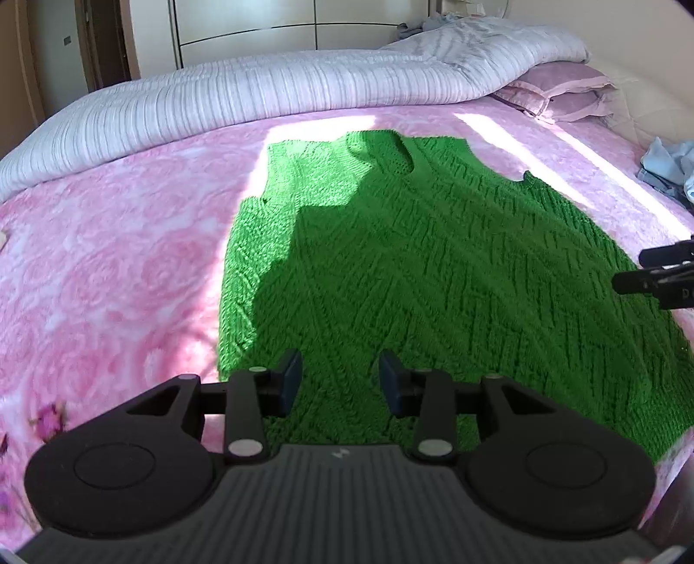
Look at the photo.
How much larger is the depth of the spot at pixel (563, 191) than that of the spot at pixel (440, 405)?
12 inches

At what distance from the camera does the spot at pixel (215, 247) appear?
12 inches

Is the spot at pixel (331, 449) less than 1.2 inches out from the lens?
no

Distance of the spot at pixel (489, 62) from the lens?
26 inches

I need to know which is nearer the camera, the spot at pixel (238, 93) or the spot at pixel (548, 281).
the spot at pixel (548, 281)

